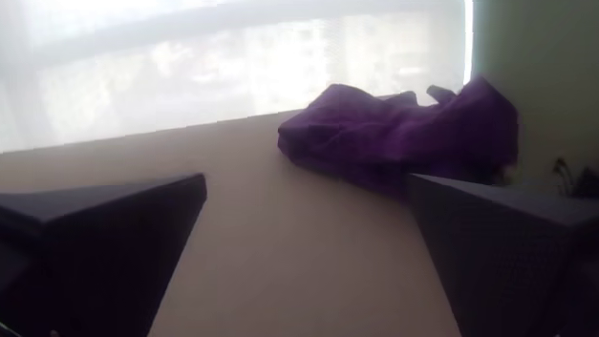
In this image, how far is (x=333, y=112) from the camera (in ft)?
1.34

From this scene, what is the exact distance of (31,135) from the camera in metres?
0.73

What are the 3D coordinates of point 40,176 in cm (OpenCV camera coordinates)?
(-43.3, 4.1, 42.8)

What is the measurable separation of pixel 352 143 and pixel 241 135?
21.1cm

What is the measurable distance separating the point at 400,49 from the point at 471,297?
2.484 ft

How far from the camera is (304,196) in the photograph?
1.178ft

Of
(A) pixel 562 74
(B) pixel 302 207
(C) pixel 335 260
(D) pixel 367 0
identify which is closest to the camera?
(C) pixel 335 260

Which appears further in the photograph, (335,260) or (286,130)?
(286,130)

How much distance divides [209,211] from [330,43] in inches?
20.31

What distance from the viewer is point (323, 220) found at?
0.32m

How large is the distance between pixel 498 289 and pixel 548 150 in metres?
1.29

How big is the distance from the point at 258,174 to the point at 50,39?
70.1 centimetres

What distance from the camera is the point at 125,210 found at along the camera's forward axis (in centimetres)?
6.7

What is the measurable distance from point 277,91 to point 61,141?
0.64 m

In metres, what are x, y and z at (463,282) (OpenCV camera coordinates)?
(0.042, 0.032, 0.075)

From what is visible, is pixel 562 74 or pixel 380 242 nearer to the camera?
pixel 380 242

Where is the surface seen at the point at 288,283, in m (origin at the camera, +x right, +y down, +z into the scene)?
(-0.010, 0.096, 0.260)

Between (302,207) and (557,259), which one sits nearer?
(557,259)

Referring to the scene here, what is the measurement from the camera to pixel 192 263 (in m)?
0.28

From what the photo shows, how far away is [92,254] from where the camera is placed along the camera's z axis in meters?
0.06

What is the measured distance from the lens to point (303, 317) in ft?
0.75

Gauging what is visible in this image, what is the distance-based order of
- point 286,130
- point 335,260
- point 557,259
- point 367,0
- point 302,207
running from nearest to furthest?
point 557,259 → point 335,260 → point 302,207 → point 286,130 → point 367,0

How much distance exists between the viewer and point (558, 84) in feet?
2.79
